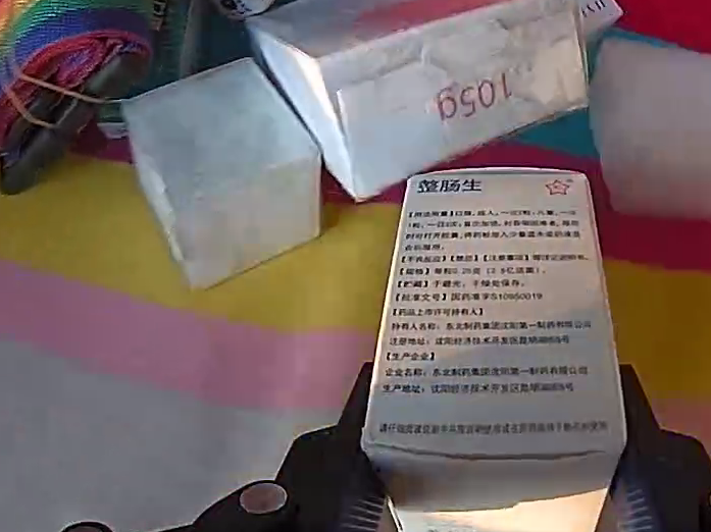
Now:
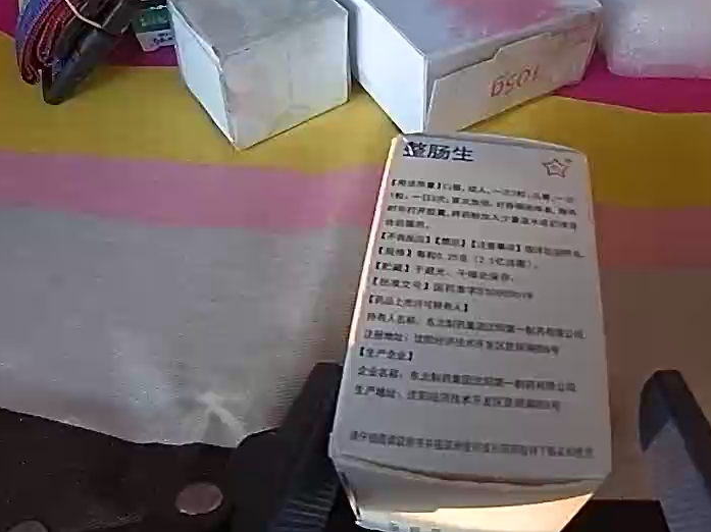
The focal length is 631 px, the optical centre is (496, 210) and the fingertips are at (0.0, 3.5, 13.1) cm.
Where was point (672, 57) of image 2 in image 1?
[684, 195]
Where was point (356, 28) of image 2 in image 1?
[329, 141]
